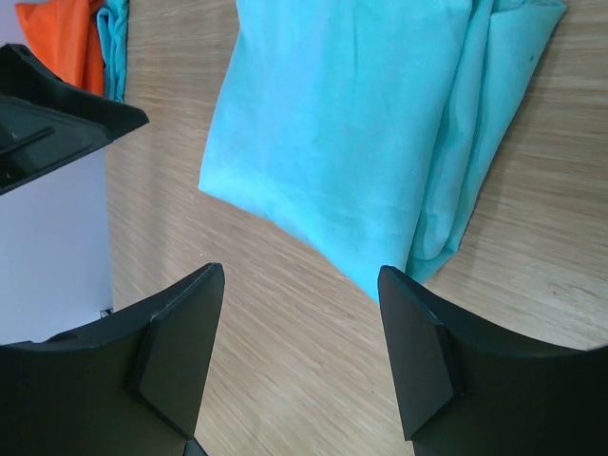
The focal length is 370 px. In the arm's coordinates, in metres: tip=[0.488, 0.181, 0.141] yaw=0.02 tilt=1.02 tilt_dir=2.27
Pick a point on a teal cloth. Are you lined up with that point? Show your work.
Teal cloth: pixel (364, 114)
Where the gripper would land if lowered straight down: (404, 246)
Error right in the image ≈ -0.028 m
Error up in the image ≈ 0.074 m
Image right, in the arm's axes = (cos(yaw), sin(yaw)) = (cos(0.02), sin(0.02)) = (1.000, 0.020)
Image up, in the arm's axes = (-sin(yaw), cos(yaw)) = (-0.020, 1.000)
Move = error right × image right + error up × image up = -0.028 × (1.000, 0.020) + 0.074 × (-0.020, 1.000) = (-0.029, 0.073) m
New position = tip + move = (0.488, 0.181) + (-0.029, 0.073) = (0.459, 0.254) m
Length of the move = √((-0.029)² + 0.073²) = 0.079 m
Lined up (within 0.02 m)? 0.079 ≥ 0.02, so no
